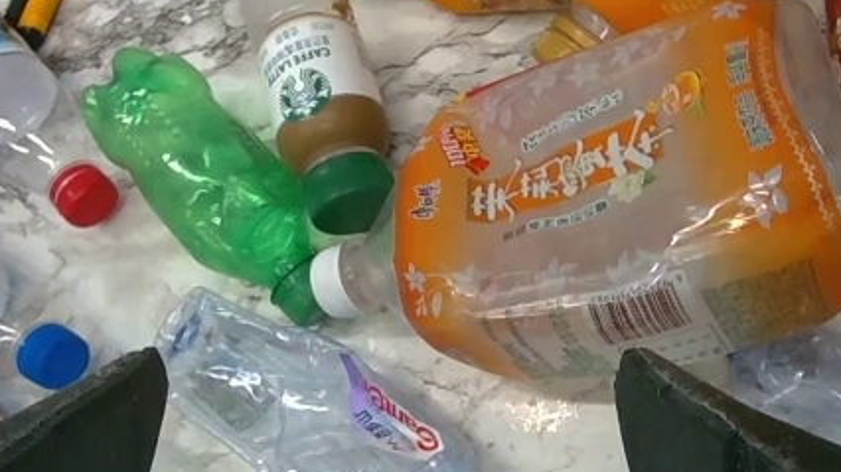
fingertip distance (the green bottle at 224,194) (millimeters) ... 214
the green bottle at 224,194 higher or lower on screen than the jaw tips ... higher
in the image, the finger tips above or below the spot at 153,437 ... above
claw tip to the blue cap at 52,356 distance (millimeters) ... 281
